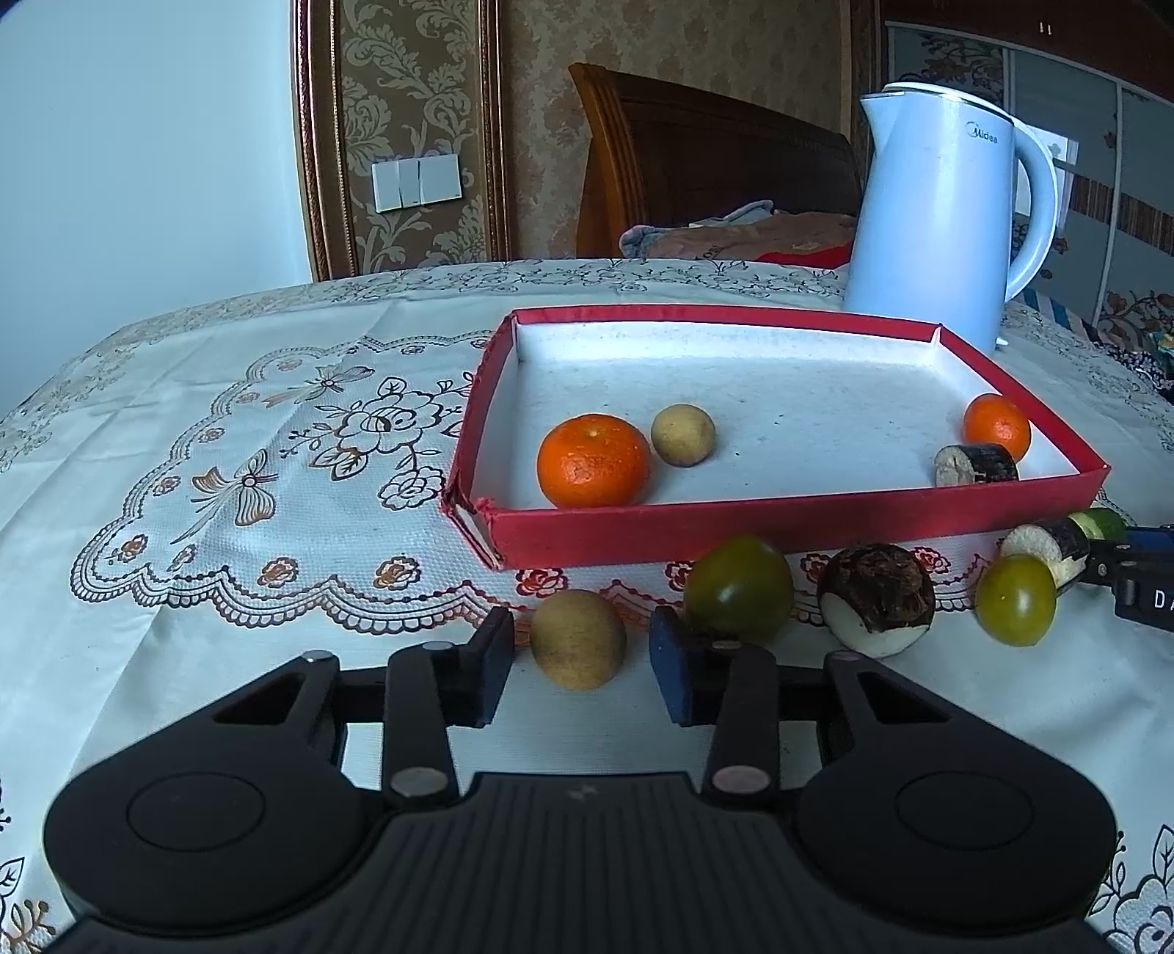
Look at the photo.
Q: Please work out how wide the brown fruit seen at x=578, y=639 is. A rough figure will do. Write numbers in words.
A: twenty-seven millimetres
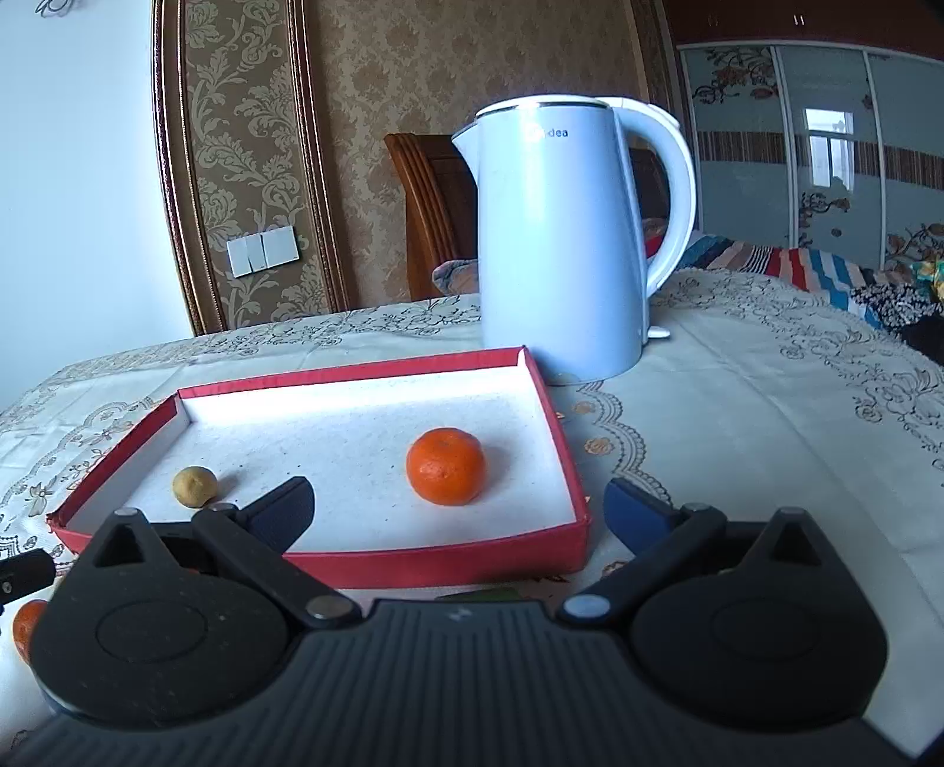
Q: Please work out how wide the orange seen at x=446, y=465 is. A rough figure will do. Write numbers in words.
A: forty-two millimetres
